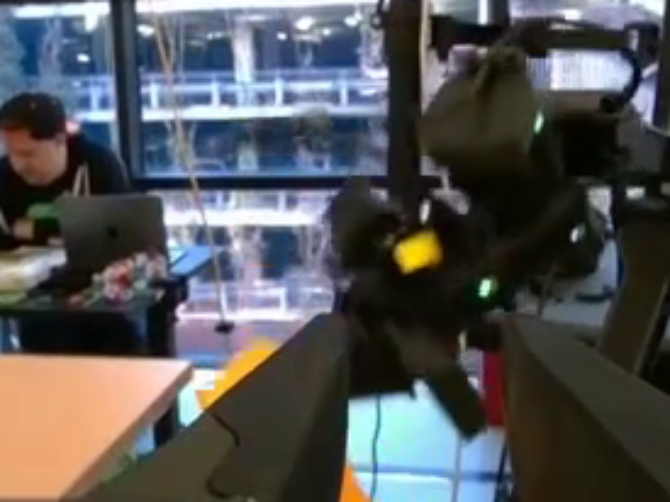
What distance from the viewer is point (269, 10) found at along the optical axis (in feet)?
10.65

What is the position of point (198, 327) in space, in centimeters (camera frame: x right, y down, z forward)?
(-57.5, 32.0, 334.3)

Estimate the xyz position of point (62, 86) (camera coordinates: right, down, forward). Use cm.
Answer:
(-116.5, -70.3, 333.2)

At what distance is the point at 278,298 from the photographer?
3.47 m

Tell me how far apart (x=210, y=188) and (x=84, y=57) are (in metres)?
0.77

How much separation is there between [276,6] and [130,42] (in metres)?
0.64

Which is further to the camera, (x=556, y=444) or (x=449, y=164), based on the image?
(x=449, y=164)

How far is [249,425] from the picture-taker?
2.86 inches

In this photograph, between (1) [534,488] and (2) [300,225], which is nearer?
(1) [534,488]

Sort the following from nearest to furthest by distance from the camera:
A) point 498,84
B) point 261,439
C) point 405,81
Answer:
point 261,439 → point 498,84 → point 405,81

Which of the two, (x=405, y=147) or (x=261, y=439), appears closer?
(x=261, y=439)

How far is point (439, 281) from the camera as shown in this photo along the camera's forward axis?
0.42 meters

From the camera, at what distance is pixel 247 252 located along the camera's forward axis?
344.9cm

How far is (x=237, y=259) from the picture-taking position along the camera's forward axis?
3457mm

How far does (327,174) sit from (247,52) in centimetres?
61.6

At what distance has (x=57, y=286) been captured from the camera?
6.542 feet

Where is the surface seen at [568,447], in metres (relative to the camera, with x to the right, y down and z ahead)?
(0.024, 0.020, 0.083)

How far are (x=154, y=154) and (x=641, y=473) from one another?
3.47 meters

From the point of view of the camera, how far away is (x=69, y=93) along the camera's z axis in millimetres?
3336

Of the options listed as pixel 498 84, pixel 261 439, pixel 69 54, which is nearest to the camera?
pixel 261 439

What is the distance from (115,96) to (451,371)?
3.16 m

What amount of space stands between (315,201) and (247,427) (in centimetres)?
333.1

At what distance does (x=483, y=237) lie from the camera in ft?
1.40
